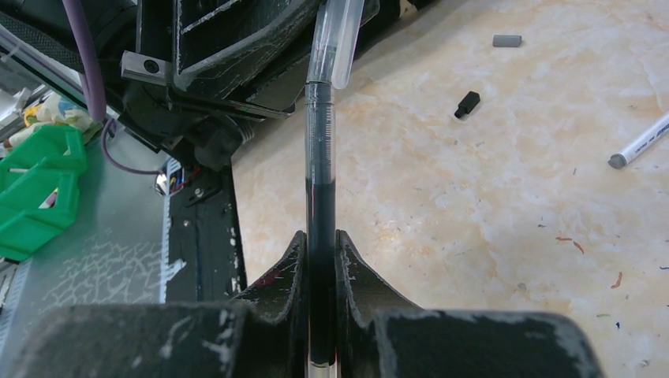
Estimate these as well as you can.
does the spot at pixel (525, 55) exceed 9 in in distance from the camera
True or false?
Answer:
true
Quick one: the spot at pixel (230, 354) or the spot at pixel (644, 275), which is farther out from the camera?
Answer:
the spot at pixel (644, 275)
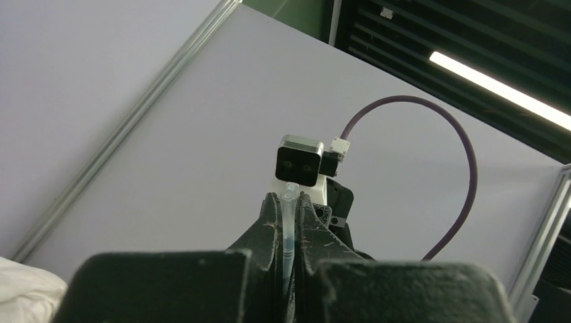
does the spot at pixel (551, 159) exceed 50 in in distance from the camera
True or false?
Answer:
false
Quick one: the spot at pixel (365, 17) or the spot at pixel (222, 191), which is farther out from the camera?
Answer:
the spot at pixel (365, 17)
